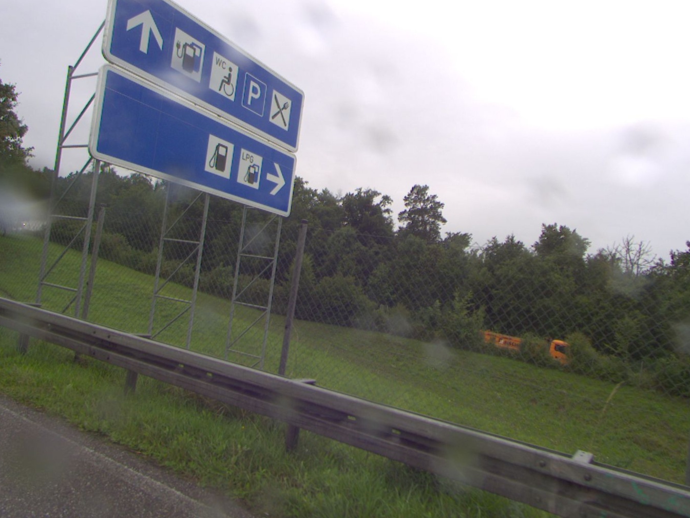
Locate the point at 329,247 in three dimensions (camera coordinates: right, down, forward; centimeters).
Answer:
(-237, -166, 7912)

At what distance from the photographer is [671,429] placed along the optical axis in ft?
101

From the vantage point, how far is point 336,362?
3725 cm

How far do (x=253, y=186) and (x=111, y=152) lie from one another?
2951mm

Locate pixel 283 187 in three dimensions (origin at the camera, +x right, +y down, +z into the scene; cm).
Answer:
(-126, -140, 1035)

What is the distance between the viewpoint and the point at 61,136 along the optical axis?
269 inches

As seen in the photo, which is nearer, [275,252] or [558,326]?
[558,326]

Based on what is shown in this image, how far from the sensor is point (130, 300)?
2012 inches

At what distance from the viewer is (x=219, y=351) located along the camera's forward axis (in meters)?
36.6

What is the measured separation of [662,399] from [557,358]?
11410 mm

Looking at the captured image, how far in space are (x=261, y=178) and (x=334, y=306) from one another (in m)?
39.0

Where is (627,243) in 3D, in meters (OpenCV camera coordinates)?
(35.67, -1.81, 64.33)

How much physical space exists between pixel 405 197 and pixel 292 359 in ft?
148

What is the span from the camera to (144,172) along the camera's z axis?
775 centimetres

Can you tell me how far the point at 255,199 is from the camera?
9.68 meters

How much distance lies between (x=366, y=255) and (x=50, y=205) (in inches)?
2585

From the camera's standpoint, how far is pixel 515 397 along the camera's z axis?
35.2 meters

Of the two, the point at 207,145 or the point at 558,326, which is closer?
the point at 207,145

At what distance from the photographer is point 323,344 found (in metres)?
43.2

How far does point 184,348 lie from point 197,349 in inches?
42.4

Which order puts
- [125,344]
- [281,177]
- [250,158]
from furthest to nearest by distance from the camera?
[125,344] > [281,177] > [250,158]

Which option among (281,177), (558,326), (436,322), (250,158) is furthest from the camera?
(558,326)

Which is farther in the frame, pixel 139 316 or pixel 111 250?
pixel 111 250
